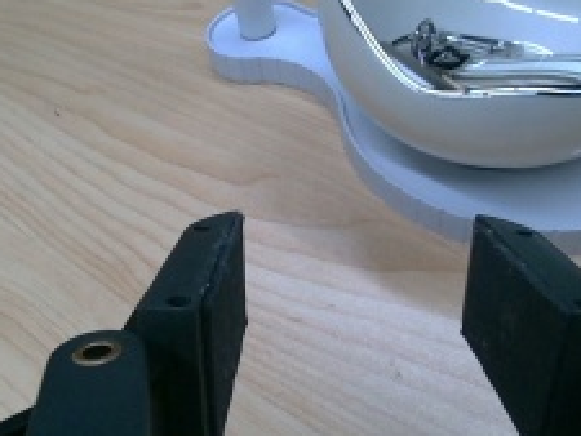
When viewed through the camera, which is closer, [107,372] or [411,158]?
[107,372]

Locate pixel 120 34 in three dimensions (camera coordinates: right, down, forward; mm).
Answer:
(-105, -114, 357)

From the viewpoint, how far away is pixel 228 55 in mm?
296

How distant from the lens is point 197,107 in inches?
11.71

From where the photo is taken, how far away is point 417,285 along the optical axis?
207 millimetres

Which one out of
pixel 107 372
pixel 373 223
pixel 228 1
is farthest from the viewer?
pixel 228 1

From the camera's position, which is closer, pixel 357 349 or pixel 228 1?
pixel 357 349

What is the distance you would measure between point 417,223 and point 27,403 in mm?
162

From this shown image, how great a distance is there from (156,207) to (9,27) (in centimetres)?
22.4

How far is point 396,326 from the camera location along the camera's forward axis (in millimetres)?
198

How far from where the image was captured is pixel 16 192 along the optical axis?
280 millimetres

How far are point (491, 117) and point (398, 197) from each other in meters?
0.06

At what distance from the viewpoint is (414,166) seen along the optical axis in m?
0.23

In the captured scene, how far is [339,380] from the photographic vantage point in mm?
189

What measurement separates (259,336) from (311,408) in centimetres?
3.4

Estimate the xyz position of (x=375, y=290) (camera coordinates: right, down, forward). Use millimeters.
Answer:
(32, 27, 209)

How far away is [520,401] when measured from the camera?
0.271 ft
